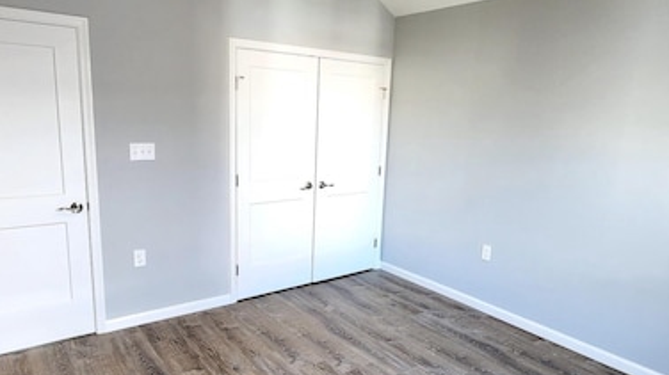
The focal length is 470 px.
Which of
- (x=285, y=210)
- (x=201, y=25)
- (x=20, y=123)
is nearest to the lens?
(x=20, y=123)

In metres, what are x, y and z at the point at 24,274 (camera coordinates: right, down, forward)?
(-1.90, 0.54, 2.88)

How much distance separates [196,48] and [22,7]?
1.00m

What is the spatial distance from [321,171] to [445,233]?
120 centimetres

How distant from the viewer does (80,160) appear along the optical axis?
2958mm

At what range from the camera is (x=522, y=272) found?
11.3 ft

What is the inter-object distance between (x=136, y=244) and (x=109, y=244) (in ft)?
0.55

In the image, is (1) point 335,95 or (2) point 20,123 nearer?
(2) point 20,123

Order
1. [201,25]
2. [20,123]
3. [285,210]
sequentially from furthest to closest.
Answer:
[285,210] → [201,25] → [20,123]

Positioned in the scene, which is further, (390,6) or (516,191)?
(390,6)

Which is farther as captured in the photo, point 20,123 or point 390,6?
point 390,6

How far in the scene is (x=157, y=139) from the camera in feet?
10.6

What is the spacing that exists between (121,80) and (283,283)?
2.03 m

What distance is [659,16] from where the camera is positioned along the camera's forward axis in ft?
8.69

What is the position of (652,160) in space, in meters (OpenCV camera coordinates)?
(1.86, -0.15, 2.73)

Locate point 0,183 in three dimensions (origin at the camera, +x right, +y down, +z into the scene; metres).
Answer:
(-1.93, -0.02, 2.74)

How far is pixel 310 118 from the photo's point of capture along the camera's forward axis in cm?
394

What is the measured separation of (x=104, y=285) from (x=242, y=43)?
6.41 ft

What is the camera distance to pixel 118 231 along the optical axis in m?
3.15

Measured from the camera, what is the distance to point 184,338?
315cm

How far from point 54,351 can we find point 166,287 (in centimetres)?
78

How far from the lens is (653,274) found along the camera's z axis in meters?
2.75

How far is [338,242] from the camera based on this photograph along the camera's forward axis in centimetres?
436
